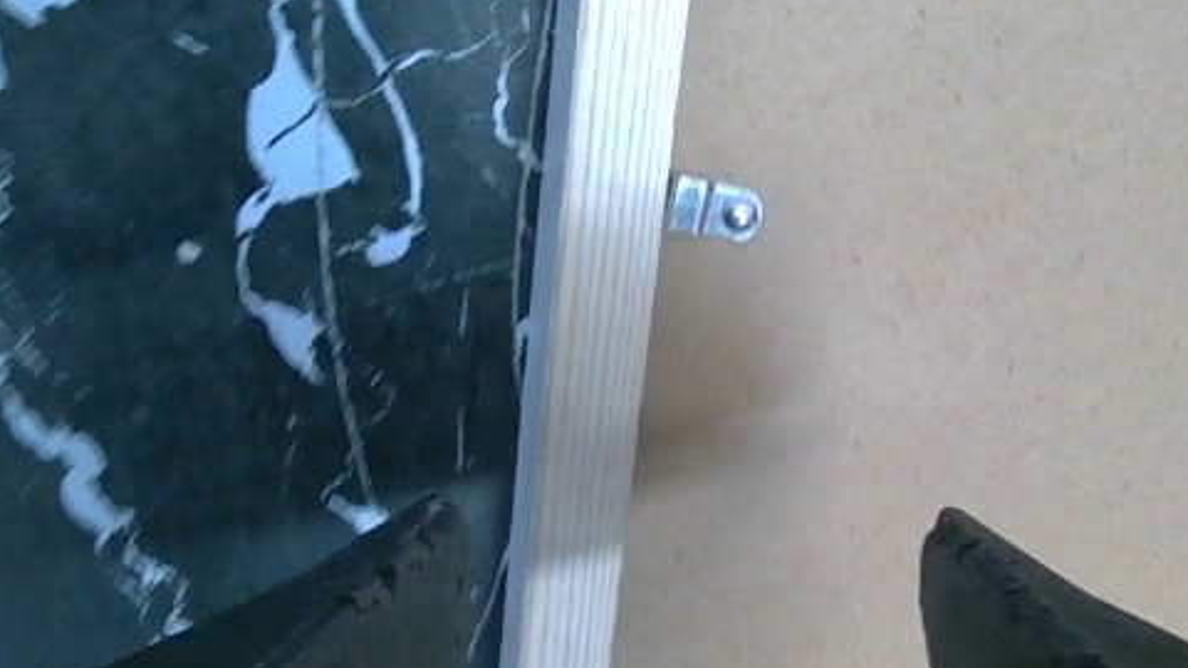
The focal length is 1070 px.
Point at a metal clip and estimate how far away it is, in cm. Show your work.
Pixel: (716, 211)
Edge pixels: (668, 201), (761, 216)
Size in pixels = √((761 - 668)² + (216 - 201)²) = 94 px
True size ≈ 1.5 cm
Distance from the camera = focal length × true size / size in pixels = 1070 × 1.5 / 94 = 17.1 cm
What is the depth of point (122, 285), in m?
0.155
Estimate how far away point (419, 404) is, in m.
0.173
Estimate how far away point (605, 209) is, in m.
0.162
